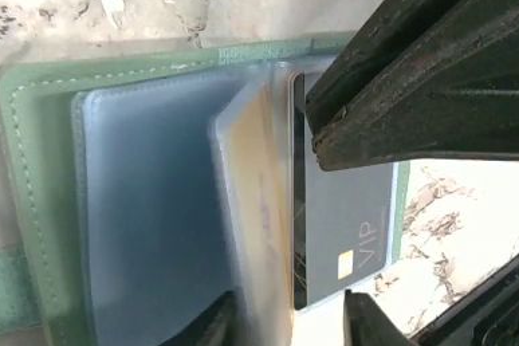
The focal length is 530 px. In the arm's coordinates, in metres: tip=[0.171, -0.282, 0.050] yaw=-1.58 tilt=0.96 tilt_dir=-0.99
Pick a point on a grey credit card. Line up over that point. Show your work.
Grey credit card: at (341, 209)
Going straight down, the gripper lands at: (209, 264)
Gap right in the image ≈ 0.052 m
Gap up in the image ≈ 0.007 m
Image right, in the arm's axes = (cos(yaw), sin(yaw)) = (cos(-1.58), sin(-1.58)) = (-0.009, -1.000)
Image up, in the arm's axes = (-sin(yaw), cos(yaw)) = (1.000, -0.009)
Move = gap right × image right + gap up × image up = 0.052 × (-0.009, -1.000) + 0.007 × (1.000, -0.009) = (0.007, -0.052) m
Target = tip + move = (0.171, -0.282) + (0.007, -0.052) = (0.178, -0.334) m
Length of the move = √(0.007² + (-0.052)²) = 0.052 m
Already lined up (within 0.02 m)? 0.052 ≥ 0.02, so no
